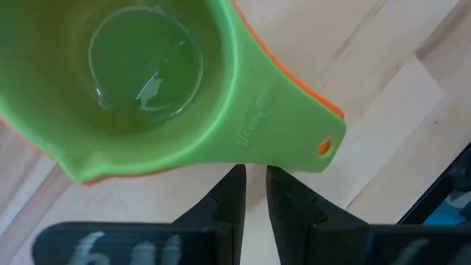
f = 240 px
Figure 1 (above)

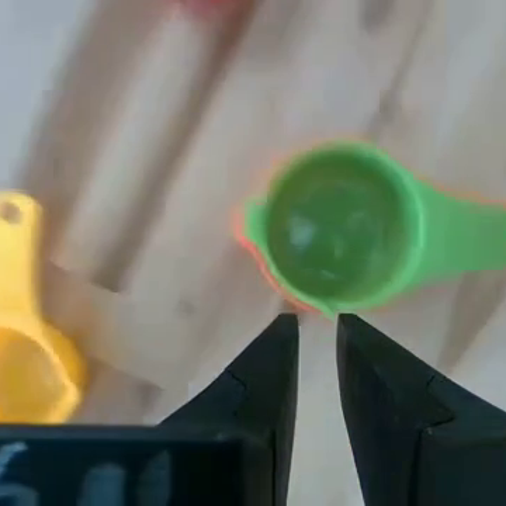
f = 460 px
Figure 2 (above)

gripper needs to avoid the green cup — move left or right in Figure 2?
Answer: left
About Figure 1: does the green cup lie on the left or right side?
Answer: left
